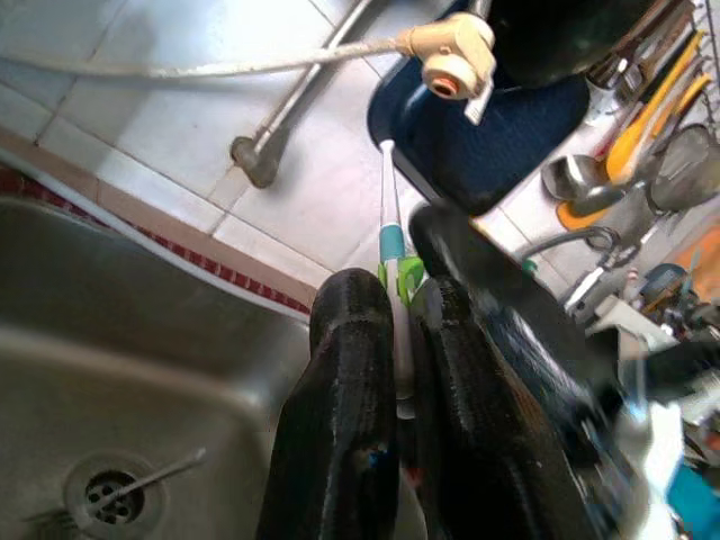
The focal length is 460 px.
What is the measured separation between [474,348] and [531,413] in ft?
0.041

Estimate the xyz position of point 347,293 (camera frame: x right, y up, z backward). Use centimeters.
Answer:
(-0.3, -0.4, -9.2)

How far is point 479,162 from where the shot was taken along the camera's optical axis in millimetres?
602

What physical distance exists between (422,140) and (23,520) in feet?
1.691

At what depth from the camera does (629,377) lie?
176 mm

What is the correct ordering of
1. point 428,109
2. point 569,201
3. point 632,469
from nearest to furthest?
point 632,469
point 428,109
point 569,201

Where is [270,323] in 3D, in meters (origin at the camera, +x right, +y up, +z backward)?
(-0.108, -0.061, -0.530)

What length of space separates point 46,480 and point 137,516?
0.254 ft

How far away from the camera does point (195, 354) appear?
51.4 cm

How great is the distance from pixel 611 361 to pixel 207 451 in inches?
16.99

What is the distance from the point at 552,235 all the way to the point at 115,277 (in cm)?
69.9

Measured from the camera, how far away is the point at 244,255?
56.4 cm

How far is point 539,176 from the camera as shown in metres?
0.725

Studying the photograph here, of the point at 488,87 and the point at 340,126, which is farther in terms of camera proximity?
the point at 340,126

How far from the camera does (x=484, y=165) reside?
23.91 inches

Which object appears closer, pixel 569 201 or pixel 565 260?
pixel 569 201

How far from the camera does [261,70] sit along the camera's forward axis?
42.1cm

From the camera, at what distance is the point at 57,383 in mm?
415

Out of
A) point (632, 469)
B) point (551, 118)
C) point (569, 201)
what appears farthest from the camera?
point (569, 201)

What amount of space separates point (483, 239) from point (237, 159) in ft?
1.275

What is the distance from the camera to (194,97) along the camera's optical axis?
1.470 ft

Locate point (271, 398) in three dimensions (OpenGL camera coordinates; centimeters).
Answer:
(-11.3, -15.7, -55.8)

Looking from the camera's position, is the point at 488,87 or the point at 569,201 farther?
the point at 569,201
